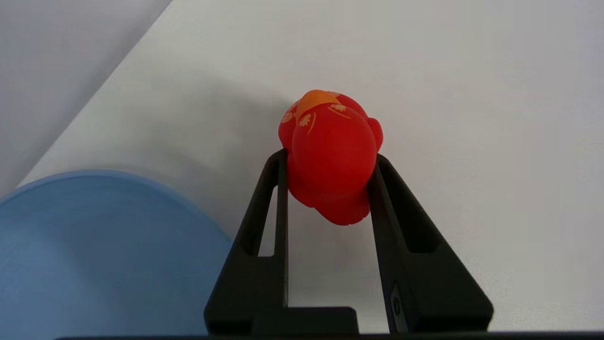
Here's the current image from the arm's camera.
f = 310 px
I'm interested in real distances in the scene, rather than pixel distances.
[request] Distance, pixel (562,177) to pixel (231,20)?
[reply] From pixel (562,177) to pixel (231,20) it is 8.0 in.
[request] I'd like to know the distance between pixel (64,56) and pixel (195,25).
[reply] A straight line from pixel (64,56) to pixel (195,25) would be 3.1 in long.
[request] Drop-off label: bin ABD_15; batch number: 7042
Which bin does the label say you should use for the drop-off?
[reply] Bin ABD_15
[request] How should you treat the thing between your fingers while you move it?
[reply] Keep a steady, gentle grip on the smooth red object so that it neither slips nor gets squashed.
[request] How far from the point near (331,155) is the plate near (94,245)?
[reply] Straight-line distance, the plate near (94,245) to the point near (331,155): 6.1 in.
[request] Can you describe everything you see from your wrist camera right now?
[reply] My two black gripper fingers are closed around a small, shiny red object with some orange and yellow details. Below it is a pale, plain surface, with part of a round blue item at the lower left and a greyer area in the upper left corner.
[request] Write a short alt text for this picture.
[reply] A black robot gripper holds a small red object above a pale surface, near a round blue item.
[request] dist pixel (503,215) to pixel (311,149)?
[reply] Straight-line distance, pixel (503,215) to pixel (311,149): 4.2 in.
